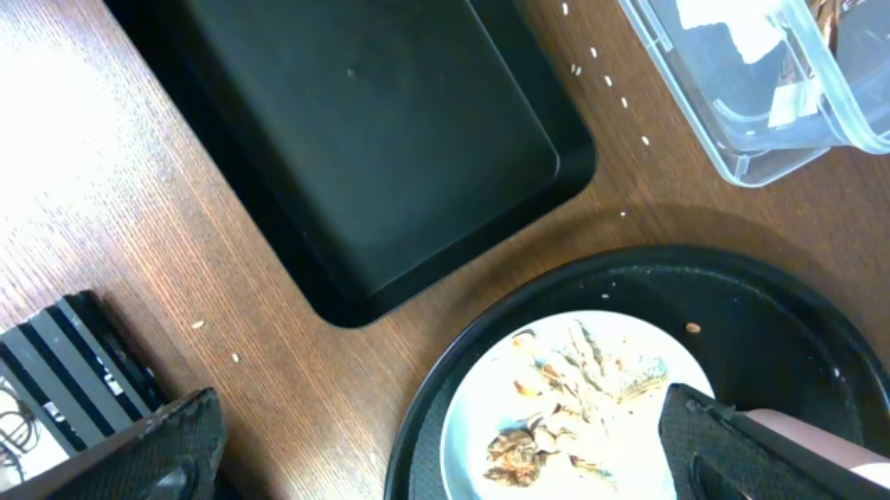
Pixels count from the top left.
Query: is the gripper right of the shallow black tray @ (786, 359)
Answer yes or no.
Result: No.
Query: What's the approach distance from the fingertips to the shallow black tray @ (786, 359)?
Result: I'd say 18.0 cm.
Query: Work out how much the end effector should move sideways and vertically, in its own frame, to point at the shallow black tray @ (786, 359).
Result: You'd move 24.1 cm right and 13.5 cm down.
